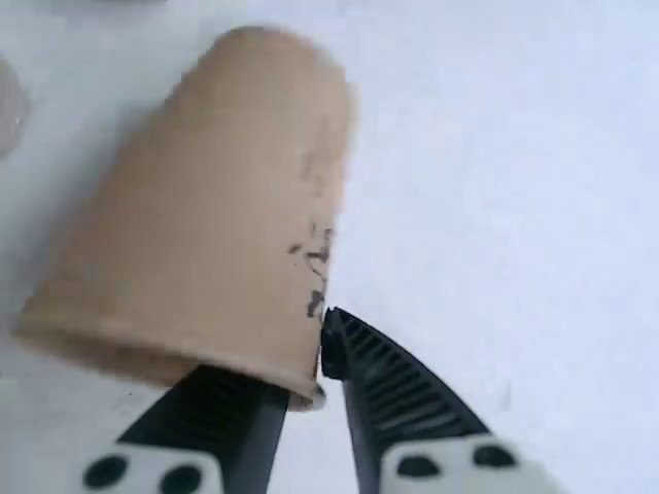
Along the camera's viewing axis, pixel (561, 100) is 0.240 meters out.
The camera's distance to pixel (553, 366) comes out to 0.220 meters.
The range from the camera to pixel (617, 386) is 0.227 meters.
The image puts pixel (632, 195) at a depth of 0.244 meters.
The range from the camera to pixel (600, 68) is 0.248 meters.
The distance between the lens and pixel (197, 475) is 0.075 meters.
The z-distance from the camera to pixel (510, 200) is 0.227 meters.
